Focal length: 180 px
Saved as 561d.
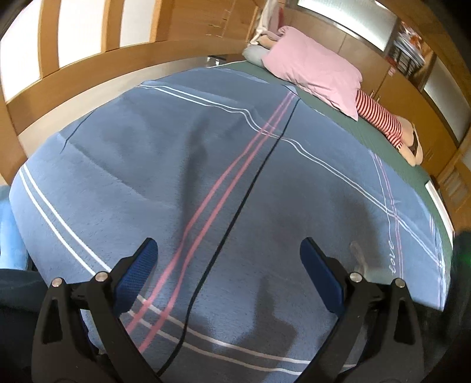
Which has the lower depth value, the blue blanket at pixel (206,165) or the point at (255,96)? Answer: The blue blanket at pixel (206,165) is nearer.
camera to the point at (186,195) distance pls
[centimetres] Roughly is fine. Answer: 17 centimetres, roughly.
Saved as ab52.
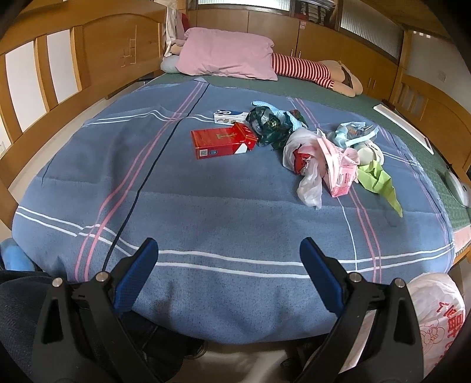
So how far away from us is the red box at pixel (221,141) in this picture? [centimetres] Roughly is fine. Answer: The depth is 28 centimetres.
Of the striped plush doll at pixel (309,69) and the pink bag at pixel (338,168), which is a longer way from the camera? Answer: My answer is the striped plush doll.
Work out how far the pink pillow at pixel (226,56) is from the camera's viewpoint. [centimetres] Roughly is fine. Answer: 69 centimetres, roughly.
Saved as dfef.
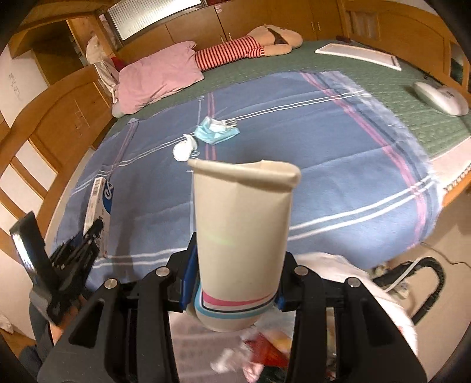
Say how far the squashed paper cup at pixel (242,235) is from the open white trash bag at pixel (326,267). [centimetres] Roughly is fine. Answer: Somewhere around 12 centimetres.
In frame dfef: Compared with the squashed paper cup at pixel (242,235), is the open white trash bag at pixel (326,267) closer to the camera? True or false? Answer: False
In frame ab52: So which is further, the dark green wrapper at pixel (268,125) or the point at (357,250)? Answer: The dark green wrapper at pixel (268,125) is further away.
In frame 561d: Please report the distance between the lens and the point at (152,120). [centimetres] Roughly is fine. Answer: 25 centimetres from the camera.
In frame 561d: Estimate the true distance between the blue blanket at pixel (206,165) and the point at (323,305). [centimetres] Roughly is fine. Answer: Roughly 21 centimetres in a straight line.
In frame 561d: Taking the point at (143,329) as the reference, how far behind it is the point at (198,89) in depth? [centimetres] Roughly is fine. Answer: My estimate is 26 centimetres.
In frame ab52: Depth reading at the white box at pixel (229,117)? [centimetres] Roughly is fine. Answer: Depth: 35 centimetres.
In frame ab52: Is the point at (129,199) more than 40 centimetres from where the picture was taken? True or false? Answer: False
